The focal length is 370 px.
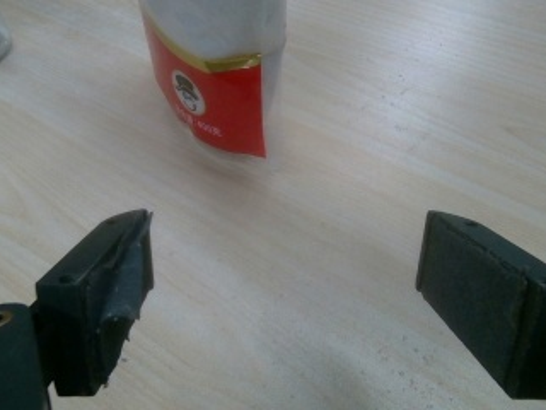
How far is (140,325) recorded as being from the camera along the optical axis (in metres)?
0.14

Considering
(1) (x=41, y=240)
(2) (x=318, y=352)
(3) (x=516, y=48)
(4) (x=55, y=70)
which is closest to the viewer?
(2) (x=318, y=352)

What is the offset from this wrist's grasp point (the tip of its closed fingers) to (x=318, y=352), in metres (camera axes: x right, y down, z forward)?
(0.015, 0.045, 0.024)

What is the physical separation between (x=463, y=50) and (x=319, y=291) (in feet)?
0.69

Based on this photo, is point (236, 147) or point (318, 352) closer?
point (318, 352)

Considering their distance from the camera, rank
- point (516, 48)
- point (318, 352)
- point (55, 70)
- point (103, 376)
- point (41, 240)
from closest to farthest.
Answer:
point (103, 376) < point (318, 352) < point (41, 240) < point (55, 70) < point (516, 48)

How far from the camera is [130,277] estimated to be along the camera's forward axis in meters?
0.08

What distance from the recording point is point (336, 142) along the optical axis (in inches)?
8.07

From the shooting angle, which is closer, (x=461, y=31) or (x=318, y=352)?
(x=318, y=352)

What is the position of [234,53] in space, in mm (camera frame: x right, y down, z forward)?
(-15, -57, 139)

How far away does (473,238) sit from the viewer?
0.268ft

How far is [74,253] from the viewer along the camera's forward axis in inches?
2.83

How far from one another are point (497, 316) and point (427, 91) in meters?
0.19

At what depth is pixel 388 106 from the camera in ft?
0.74

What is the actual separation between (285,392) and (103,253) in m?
0.09

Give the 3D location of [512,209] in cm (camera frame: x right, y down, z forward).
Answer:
(11.4, 0.2, 18.4)

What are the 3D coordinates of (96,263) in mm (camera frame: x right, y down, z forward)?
(-34, 11, 69)

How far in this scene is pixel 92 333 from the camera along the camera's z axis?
0.212 ft

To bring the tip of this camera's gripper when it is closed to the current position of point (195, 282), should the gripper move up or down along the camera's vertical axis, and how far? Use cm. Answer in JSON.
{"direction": "down", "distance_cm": 2.3}

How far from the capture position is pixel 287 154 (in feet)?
0.65

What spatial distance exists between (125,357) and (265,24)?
13.1cm

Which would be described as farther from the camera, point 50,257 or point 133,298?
point 50,257

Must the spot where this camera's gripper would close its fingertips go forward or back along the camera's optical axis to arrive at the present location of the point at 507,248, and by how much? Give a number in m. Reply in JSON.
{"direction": "back", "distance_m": 0.035}

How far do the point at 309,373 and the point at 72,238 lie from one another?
0.12 metres

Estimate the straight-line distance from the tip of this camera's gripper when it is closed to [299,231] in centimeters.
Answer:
5.8

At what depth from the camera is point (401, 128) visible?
214 mm

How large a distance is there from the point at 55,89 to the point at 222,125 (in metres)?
0.13
